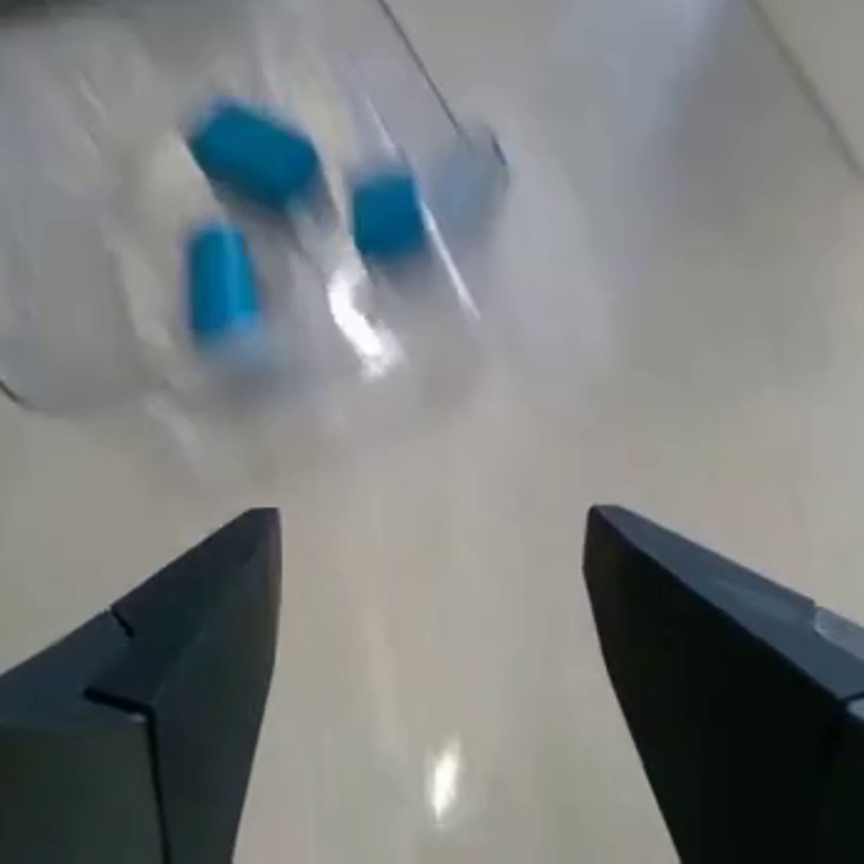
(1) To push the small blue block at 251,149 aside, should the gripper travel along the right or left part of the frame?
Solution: left
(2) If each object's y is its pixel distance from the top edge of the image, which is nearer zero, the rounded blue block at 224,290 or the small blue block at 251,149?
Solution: the small blue block
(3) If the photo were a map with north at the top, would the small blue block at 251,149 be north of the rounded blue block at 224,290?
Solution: yes
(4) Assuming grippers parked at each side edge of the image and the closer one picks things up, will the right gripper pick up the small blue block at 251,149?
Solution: no
